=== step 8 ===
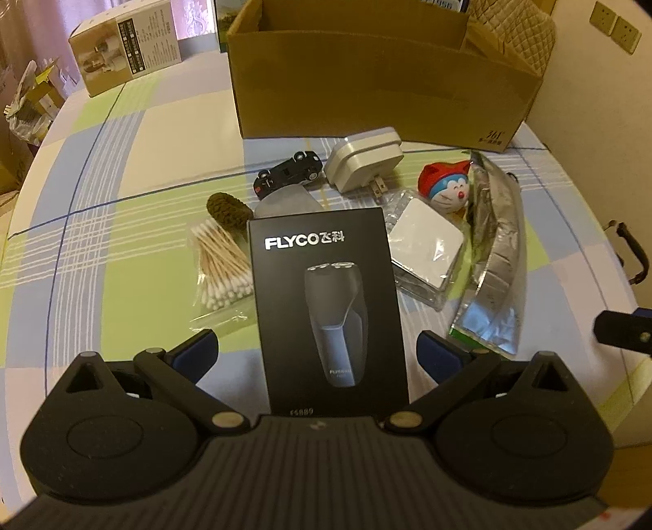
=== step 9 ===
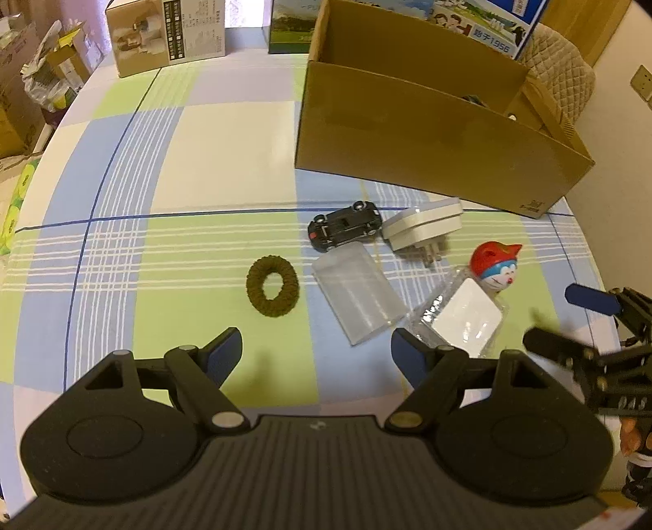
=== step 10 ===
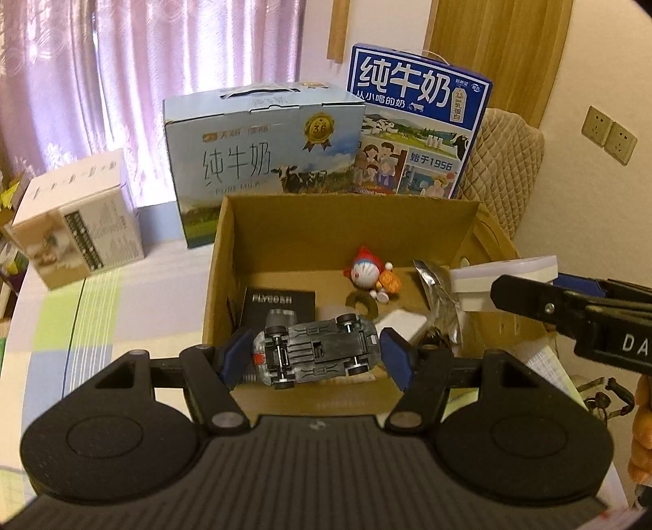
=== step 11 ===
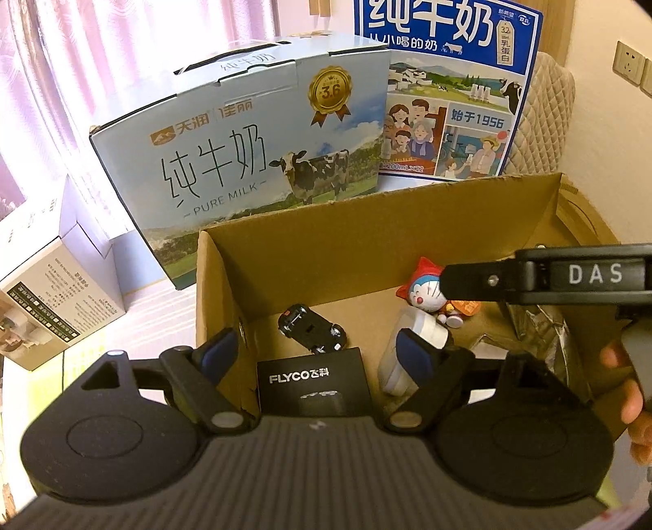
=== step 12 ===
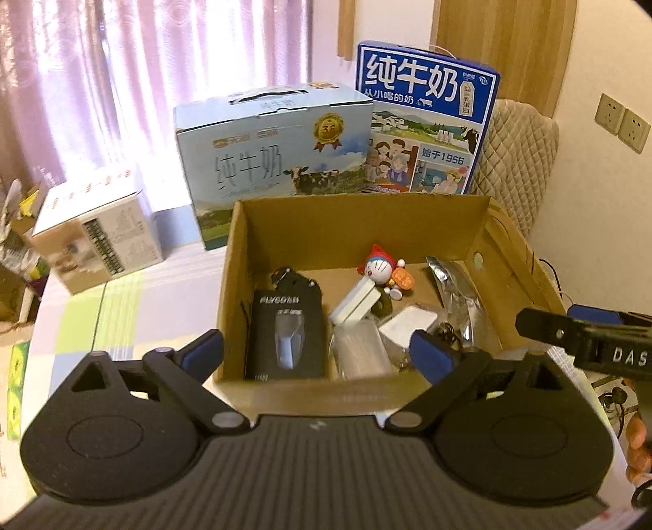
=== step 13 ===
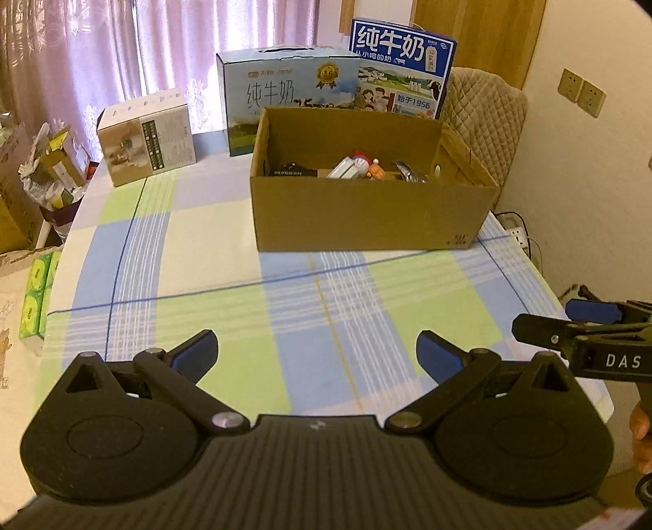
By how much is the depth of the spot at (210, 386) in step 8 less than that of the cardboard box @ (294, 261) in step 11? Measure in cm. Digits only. 3.7
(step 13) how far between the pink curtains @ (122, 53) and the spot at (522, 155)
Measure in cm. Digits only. 172.0
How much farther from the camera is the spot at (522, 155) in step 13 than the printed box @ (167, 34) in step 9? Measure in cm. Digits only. 53.5
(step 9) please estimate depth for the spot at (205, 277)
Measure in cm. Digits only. 24.4
